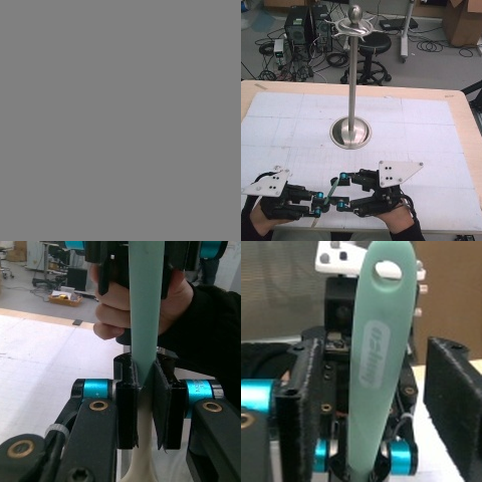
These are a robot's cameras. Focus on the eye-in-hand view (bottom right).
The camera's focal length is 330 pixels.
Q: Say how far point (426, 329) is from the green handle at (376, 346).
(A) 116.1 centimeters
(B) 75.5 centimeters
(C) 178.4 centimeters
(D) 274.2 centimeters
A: C
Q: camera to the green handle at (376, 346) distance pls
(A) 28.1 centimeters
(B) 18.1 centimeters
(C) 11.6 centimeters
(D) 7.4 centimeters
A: C
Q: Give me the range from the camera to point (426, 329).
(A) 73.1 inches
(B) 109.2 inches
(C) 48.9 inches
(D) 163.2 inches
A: A
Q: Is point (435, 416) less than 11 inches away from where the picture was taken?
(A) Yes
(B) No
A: A
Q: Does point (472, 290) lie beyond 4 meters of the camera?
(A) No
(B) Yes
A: A
